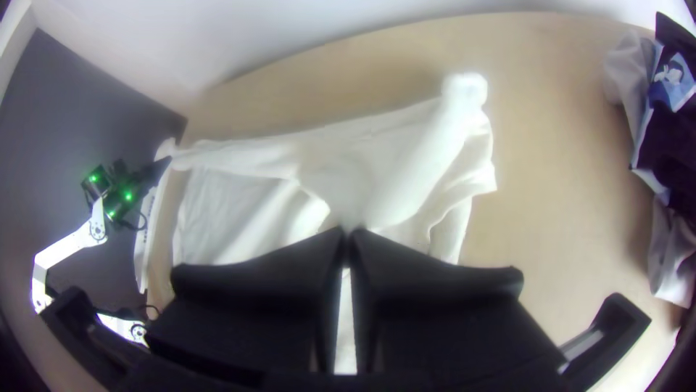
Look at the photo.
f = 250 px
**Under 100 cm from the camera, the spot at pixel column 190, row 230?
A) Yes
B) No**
A) Yes

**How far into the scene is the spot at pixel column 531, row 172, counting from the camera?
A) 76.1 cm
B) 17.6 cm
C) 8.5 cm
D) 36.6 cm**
B) 17.6 cm

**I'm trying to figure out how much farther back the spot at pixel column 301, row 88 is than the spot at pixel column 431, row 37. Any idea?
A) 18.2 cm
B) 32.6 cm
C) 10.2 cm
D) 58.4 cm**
C) 10.2 cm

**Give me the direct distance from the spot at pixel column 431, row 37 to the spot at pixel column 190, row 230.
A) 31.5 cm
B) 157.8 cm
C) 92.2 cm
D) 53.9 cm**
D) 53.9 cm

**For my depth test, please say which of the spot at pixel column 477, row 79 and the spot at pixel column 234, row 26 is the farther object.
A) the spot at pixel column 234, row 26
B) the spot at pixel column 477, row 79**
A) the spot at pixel column 234, row 26

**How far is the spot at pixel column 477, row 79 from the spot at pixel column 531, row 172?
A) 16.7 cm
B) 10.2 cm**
B) 10.2 cm

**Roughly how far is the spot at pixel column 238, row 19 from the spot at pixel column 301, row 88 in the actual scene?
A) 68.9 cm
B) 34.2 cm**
B) 34.2 cm

